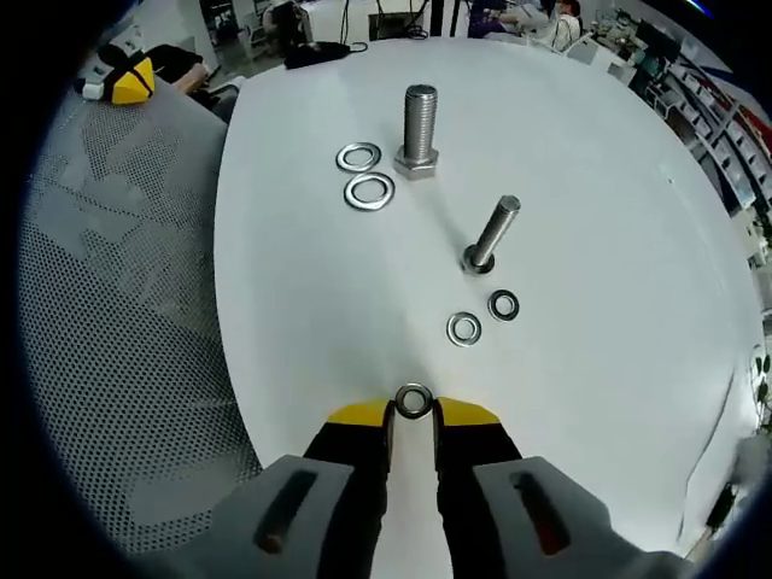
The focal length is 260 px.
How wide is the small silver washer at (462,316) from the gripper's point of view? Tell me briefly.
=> 1.9 cm
